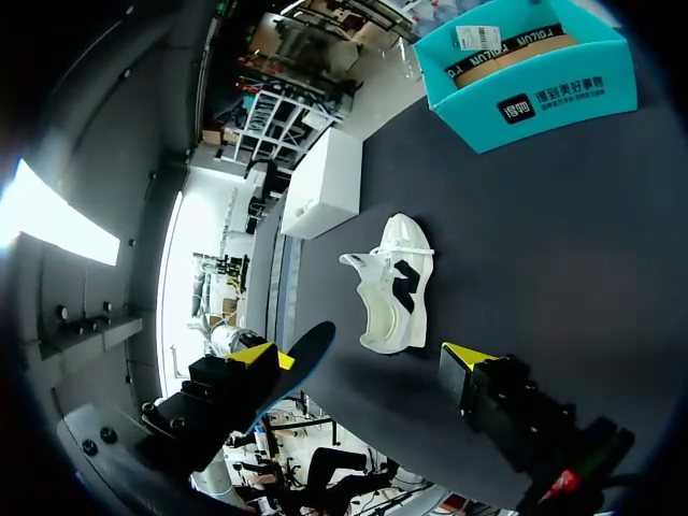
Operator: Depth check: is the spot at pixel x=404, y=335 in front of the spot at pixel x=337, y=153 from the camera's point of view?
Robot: Yes.
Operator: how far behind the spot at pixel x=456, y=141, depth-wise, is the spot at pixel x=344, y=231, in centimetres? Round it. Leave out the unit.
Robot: 33
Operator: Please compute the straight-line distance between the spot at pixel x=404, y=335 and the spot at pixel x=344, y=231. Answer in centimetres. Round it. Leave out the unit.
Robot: 45
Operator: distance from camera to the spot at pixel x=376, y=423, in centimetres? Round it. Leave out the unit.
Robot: 47
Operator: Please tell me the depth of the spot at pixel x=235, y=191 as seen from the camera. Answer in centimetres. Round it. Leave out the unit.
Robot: 370
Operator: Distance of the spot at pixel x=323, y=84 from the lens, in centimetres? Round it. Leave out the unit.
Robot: 277
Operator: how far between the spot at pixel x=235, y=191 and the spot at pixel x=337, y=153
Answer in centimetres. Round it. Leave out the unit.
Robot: 394
